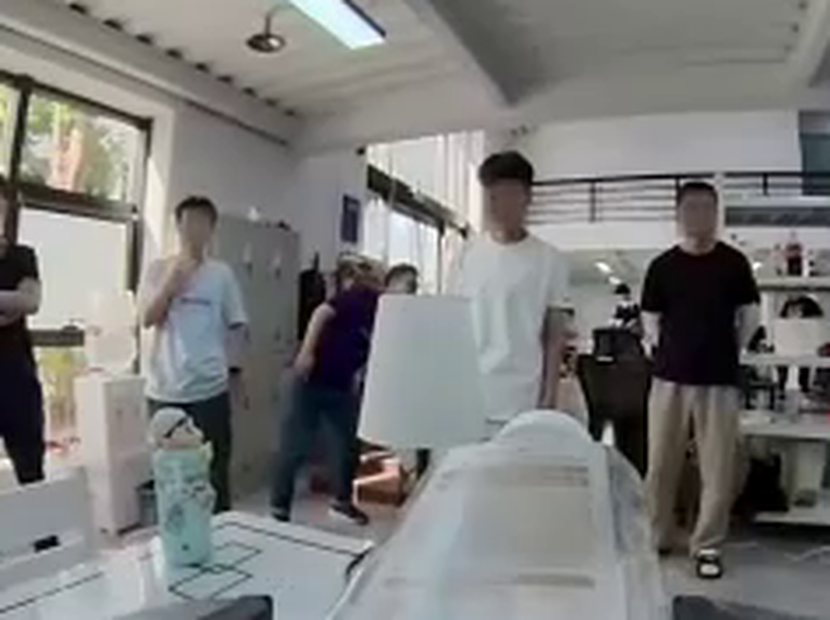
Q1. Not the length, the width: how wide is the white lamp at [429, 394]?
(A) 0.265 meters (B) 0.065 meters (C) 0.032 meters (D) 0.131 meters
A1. D

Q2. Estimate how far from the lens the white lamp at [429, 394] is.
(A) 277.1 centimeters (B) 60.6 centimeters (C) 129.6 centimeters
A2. B

